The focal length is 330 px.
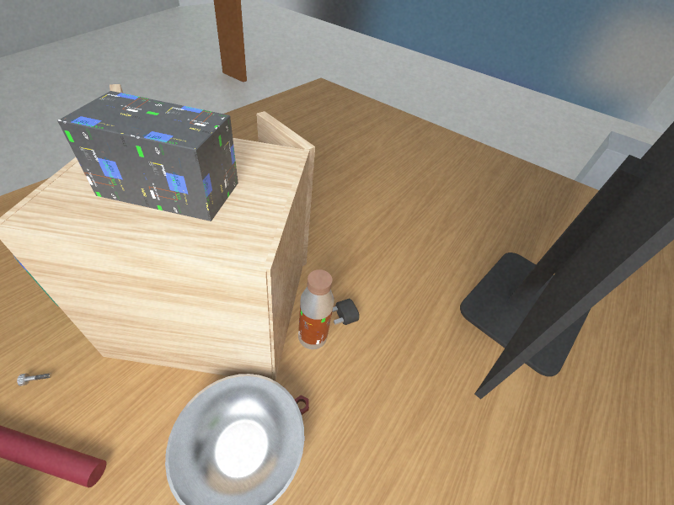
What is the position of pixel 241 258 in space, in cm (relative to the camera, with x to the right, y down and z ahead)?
(-8.2, 0.5, 28.6)

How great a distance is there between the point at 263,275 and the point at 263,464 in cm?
24.6

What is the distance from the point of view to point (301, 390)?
0.447 metres

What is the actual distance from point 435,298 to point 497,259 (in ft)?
0.608

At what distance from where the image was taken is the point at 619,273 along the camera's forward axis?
0.687 ft

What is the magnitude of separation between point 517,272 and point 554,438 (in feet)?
0.949

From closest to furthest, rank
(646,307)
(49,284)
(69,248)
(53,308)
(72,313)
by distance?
(69,248), (49,284), (72,313), (53,308), (646,307)

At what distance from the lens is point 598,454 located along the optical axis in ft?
1.427

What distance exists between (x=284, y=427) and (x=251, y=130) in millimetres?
760

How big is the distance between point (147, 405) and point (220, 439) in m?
0.105

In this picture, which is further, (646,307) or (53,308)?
(646,307)

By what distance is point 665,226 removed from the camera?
183 mm

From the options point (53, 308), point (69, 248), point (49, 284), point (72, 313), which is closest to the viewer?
point (69, 248)

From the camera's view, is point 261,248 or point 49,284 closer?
point 261,248

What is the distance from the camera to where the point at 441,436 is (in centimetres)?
42.8

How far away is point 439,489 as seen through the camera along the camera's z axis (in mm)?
388

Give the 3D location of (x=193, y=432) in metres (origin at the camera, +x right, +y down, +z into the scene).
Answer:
(-0.165, 0.207, 0.382)

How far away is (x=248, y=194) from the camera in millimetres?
346

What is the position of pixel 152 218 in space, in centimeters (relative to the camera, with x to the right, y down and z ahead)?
(-17.0, -3.1, 30.6)

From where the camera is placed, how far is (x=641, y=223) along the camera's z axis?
23.5cm

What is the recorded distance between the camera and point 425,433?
1.406 feet

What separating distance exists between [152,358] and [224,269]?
9.66 inches
